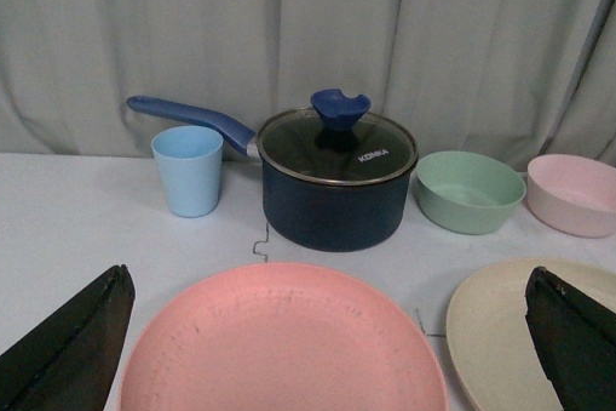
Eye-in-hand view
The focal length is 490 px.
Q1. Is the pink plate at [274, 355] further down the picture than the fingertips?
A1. Yes.

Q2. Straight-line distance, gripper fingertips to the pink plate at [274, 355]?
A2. It measures 314 millimetres.

